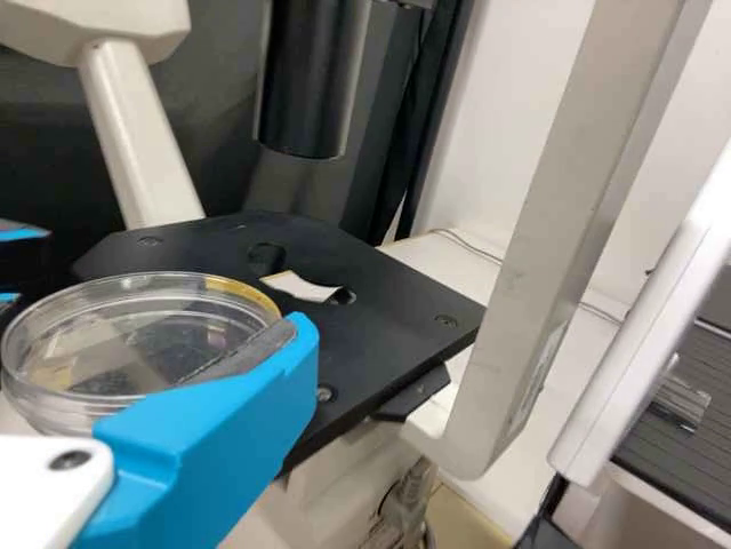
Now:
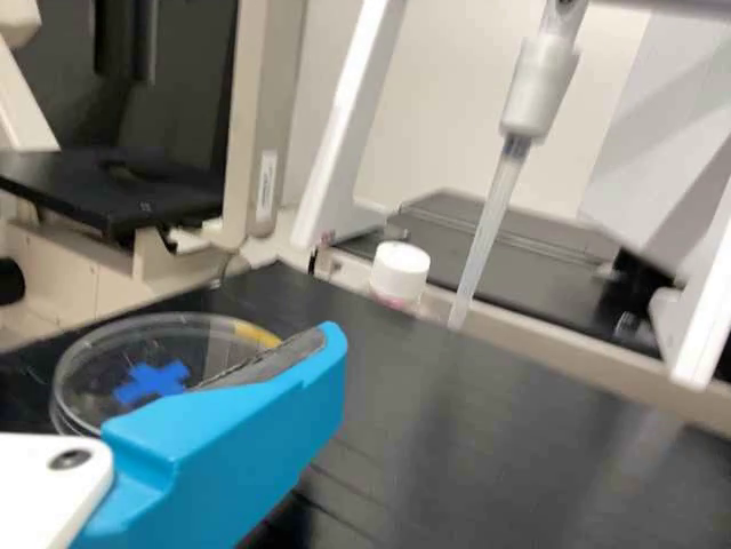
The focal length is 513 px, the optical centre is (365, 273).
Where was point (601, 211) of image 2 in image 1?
out of view
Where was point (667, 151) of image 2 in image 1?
out of view
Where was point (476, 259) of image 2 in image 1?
out of view
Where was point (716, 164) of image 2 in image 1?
out of view
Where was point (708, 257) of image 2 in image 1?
out of view
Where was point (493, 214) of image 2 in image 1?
out of view
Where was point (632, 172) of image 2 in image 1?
out of view
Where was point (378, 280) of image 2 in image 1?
out of view
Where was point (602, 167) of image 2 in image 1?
out of view
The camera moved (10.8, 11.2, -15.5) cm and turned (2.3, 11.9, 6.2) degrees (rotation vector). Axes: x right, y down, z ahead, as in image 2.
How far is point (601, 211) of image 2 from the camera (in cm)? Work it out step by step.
Same point in image 1: out of view, so can't triangulate
Depth ≈ 56.2 cm
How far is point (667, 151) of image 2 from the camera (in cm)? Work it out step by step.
Same point in image 1: out of view, so can't triangulate
Depth ≈ 44.3 cm
